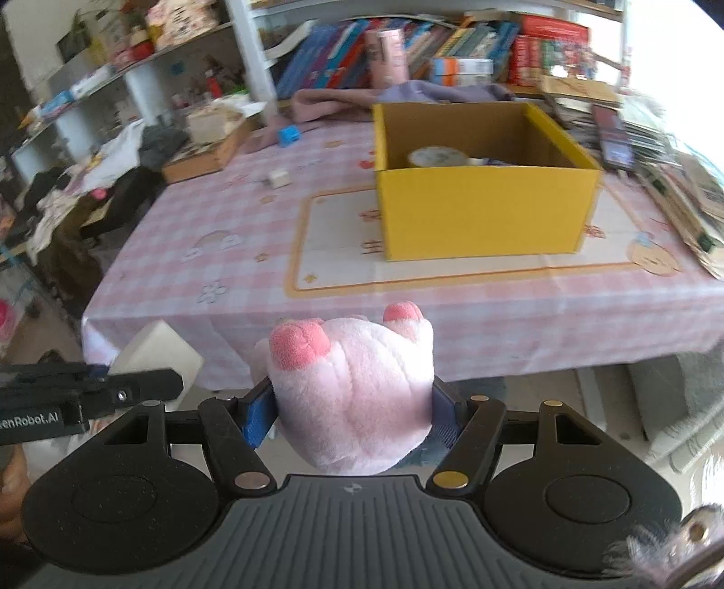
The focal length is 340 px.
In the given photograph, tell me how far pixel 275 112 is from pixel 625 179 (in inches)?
31.06

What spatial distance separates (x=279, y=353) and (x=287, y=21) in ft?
3.532

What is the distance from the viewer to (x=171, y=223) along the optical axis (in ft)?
1.758

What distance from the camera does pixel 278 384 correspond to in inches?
4.34

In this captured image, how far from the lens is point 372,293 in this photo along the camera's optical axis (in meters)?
0.360

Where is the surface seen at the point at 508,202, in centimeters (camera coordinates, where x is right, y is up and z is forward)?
(15.9, 10.0, 30.4)

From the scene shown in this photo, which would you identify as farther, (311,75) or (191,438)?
(311,75)

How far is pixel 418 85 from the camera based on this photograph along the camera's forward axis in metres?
0.616

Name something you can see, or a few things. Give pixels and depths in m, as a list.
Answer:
- round tin (436, 157): 0.475 m

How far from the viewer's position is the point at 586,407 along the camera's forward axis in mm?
880

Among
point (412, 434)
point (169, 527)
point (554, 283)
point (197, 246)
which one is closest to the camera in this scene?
point (169, 527)

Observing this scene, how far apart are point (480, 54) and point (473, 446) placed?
0.918 meters

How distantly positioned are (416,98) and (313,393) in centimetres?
69.7

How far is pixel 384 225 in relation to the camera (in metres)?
0.343

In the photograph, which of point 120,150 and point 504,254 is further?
point 120,150

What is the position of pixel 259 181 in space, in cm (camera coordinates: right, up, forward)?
(-16.3, 21.5, 56.5)

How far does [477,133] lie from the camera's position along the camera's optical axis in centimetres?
44.3

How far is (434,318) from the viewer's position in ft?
1.147
